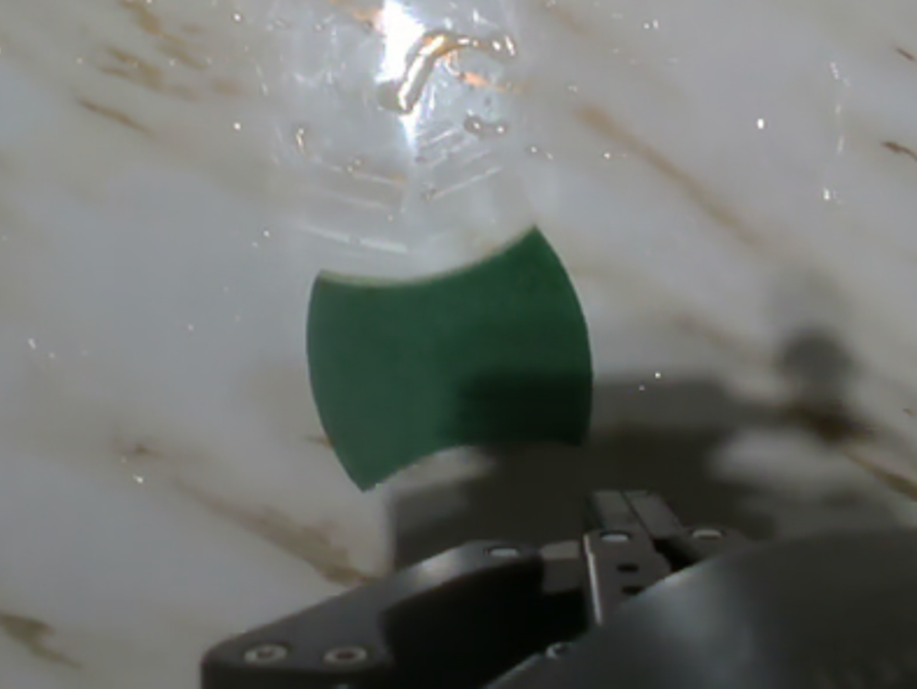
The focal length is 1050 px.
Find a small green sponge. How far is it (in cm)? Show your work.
Pixel: (449, 358)
Opposite edges: (314, 386), (586, 331)
Span in pixels = √((586 − 314)² + (386 − 331)²) = 278 px
Real span ≈ 10.5 cm
Depth = focal length × real span / span in pixels = 1050 × 10.5 / 278 = 39.7 cm
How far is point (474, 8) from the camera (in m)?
0.393
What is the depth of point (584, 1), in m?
0.393
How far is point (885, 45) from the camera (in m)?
0.394
